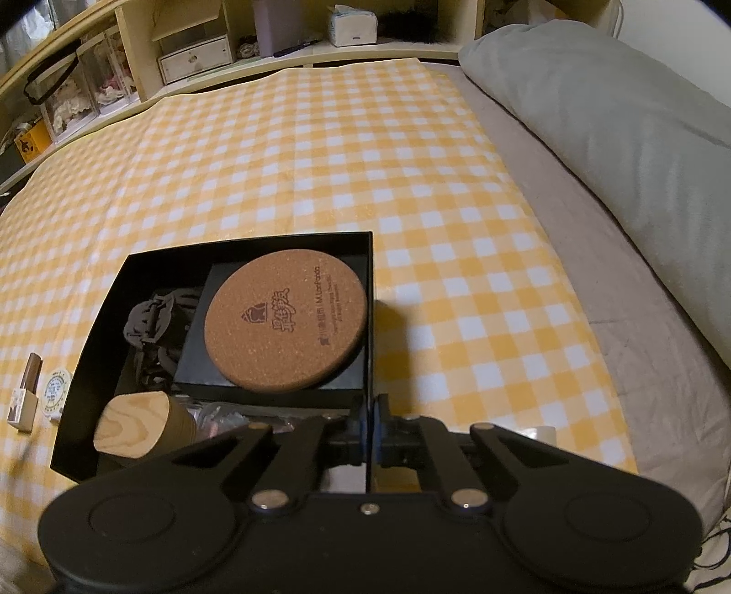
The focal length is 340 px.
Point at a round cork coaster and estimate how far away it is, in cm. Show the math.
Pixel: (285, 318)
Edges: (220, 371), (351, 269)
Apparent size = √((351 − 220)² + (371 − 269)²) = 166 px
Physical size ≈ 9.5 cm
Depth = focal length × physical size ÷ apparent size = 340 × 9.5 ÷ 166 = 19.5 cm
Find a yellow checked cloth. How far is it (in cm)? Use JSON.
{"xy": [483, 332], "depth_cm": 23.9}
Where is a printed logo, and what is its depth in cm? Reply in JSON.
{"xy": [255, 314], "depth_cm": 18.6}
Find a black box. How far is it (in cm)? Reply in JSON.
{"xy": [145, 273], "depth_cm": 22.9}
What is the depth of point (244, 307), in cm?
18.9
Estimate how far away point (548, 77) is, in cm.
34.1
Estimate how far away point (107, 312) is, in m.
0.191
